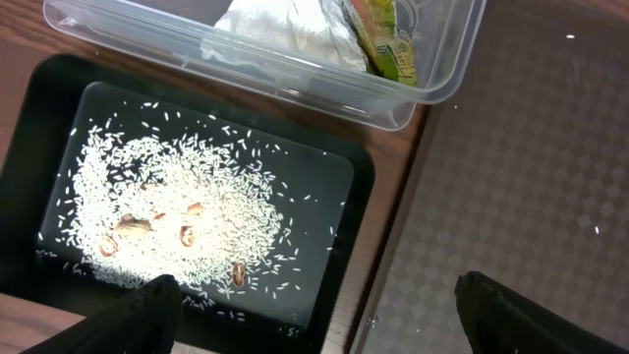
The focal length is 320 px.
In this image, the white tissue at <275, 35> sits on the gripper's left.
To center on the rice scraps at <177, 216>, the arm must translate left.
Horizontally, the yellow-green wrapper at <387, 44> is offset from the gripper to the right.
I need to move sideways to line up with the black tray at <363, 201>, and the move is 4cm to the right.
To face the yellow-green wrapper at <387, 44> head-on, the arm should shift in its camera frame up.
The approach depth from the fingertips to the white tissue at <275, 35> is about 22cm.
